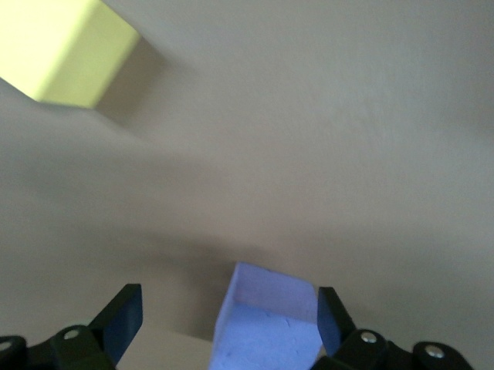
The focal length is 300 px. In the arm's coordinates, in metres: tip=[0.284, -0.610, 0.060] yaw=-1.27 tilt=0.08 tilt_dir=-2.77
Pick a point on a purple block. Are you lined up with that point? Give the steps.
Purple block: pixel (266, 324)
Spot straight below the gripper: (235, 252)
Gap right in the picture ≈ 0.021 m
Gap up in the picture ≈ -0.024 m
Picture right, in the arm's axes = (cos(yaw), sin(yaw)) = (cos(-1.27), sin(-1.27)) = (0.296, -0.955)
Picture up, in the arm's axes = (-sin(yaw), cos(yaw)) = (0.955, 0.296)
Move = gap right × picture right + gap up × picture up = 0.021 × (0.296, -0.955) + (-0.024) × (0.955, 0.296) = (-0.017, -0.027) m
Target = tip + move = (0.284, -0.610) + (-0.017, -0.027) = (0.267, -0.637) m
Length of the move = √((-0.017)² + (-0.027)²) = 0.032 m
Lined up (within 0.02 m)? 0.032 ≥ 0.02, so no
